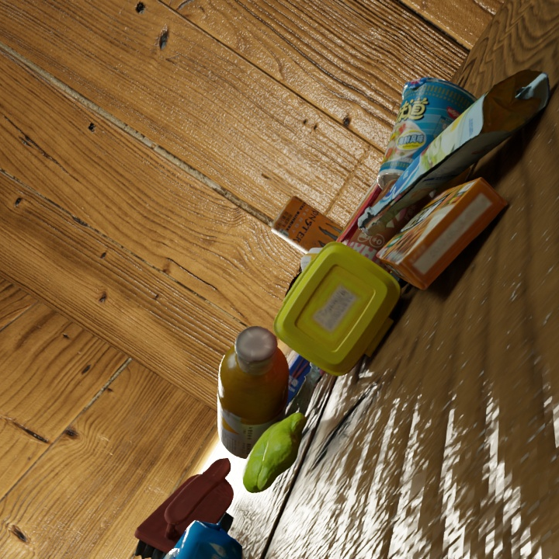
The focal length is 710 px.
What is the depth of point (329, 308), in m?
0.538
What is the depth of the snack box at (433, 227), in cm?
50.5
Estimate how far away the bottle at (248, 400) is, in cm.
68.9
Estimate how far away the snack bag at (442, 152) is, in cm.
58.1
